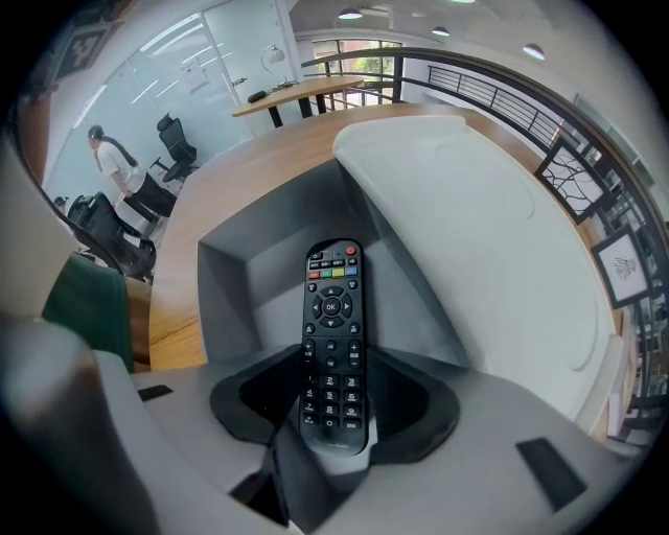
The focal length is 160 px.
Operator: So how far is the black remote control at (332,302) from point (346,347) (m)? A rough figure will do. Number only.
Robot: 0.03
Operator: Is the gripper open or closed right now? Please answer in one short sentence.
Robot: The gripper looks closed around an object between its fingers.
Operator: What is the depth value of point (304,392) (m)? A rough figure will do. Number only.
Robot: 0.09
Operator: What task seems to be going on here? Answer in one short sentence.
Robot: The gripper seems to be picking up or putting down a black remote control.
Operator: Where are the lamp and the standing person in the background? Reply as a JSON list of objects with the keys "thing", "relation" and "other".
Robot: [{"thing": "lamp", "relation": "on", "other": "wooden table"}, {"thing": "standing person", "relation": "next to", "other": "black office chair"}]
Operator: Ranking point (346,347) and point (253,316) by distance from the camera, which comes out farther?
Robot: point (253,316)
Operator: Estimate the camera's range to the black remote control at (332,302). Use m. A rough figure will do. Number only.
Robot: 0.10
